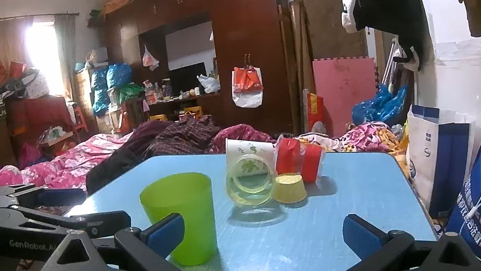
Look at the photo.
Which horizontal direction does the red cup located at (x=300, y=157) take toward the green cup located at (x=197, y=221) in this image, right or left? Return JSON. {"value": "left"}
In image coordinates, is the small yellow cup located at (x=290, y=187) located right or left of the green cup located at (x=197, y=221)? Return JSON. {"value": "right"}
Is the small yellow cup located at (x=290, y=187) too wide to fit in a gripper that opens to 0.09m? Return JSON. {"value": false}
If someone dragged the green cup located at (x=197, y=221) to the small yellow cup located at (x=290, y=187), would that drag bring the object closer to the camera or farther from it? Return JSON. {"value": "farther"}
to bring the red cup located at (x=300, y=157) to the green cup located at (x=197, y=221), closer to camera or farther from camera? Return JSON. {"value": "closer"}
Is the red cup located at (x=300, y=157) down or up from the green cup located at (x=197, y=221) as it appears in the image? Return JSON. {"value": "up"}
